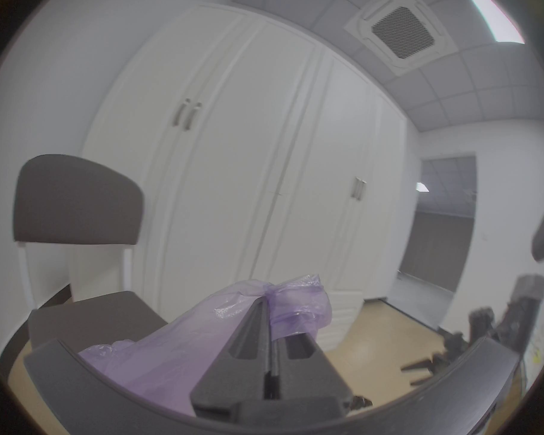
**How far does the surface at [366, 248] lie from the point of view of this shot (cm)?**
The camera is 78.3cm from the surface at [366, 248].

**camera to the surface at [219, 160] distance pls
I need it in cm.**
The camera is 49.2cm from the surface at [219, 160].

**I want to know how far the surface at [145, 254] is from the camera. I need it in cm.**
It's roughly 44.0cm from the lens.

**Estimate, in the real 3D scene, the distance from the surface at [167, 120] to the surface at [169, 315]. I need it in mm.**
About 732mm, straight-line.

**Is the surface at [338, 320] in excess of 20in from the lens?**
Yes.

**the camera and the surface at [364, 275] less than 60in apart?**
Yes.

